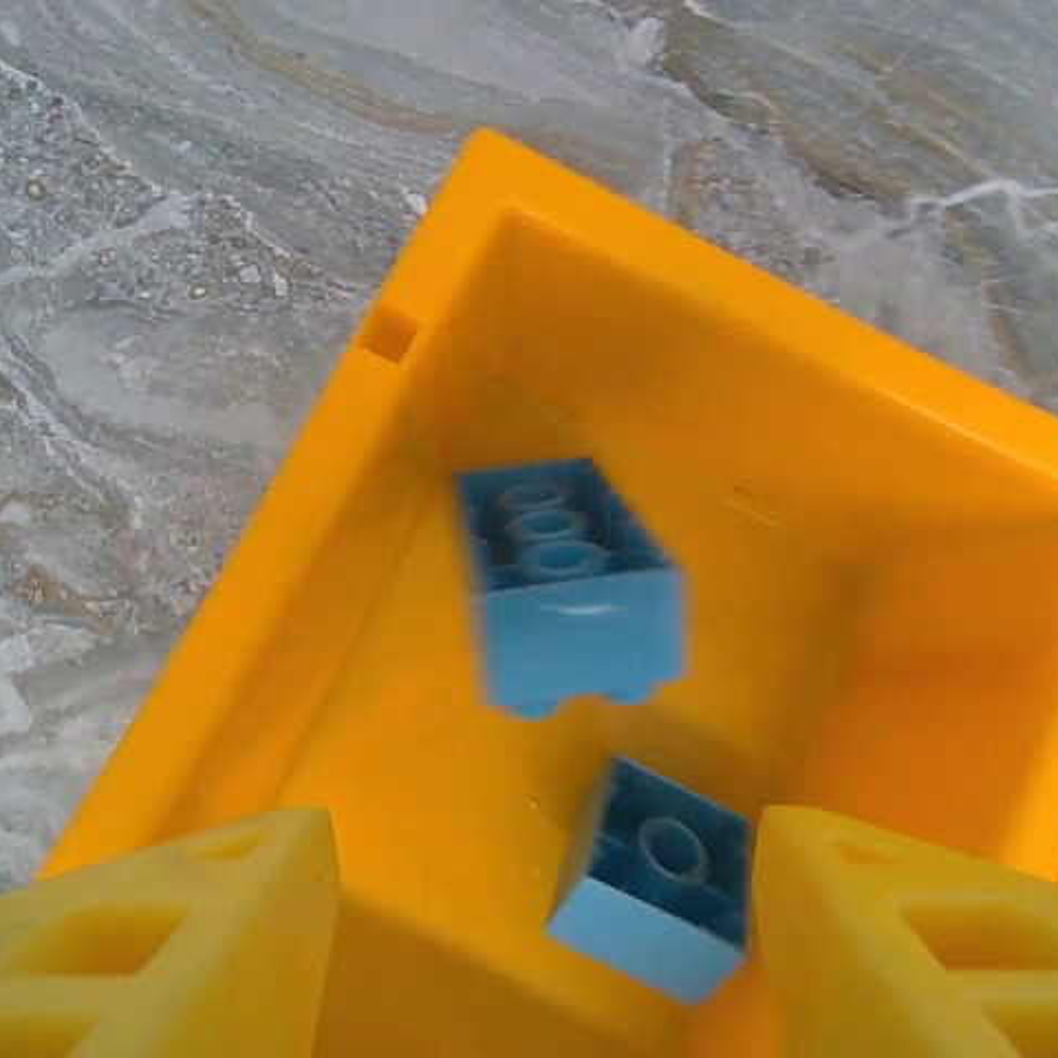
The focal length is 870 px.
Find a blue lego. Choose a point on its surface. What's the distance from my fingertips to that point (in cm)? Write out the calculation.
Where the fingertips would meet: at (545, 855), depth ≈ 9.3 cm
Blue lego: at (651, 891), depth ≈ 14.9 cm
Ahead = object depth - fingertip depth = 14.9 - 9.3 = 5.6 cm
Right of the fingertips ≈ 1.9 cm
Down from the fingertips ≈ 2.7 cm
Distance = √(ahead² + right² + down²) = √(5.6² + 1.9² + 2.7²) = 6.5 cm
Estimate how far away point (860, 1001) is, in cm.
6.4
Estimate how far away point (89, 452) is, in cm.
19.2
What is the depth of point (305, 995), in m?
0.08
